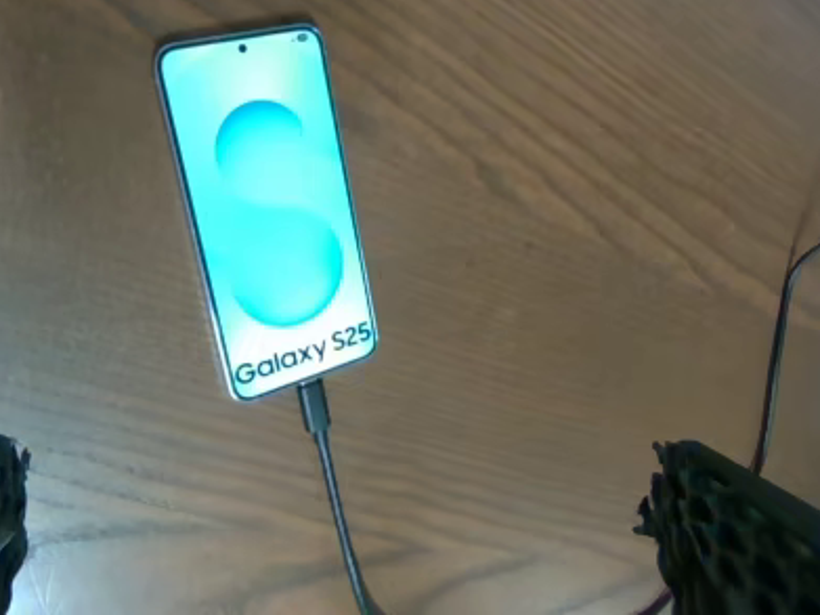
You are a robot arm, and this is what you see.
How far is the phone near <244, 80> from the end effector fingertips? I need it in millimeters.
Around 203mm to the phone near <244, 80>.
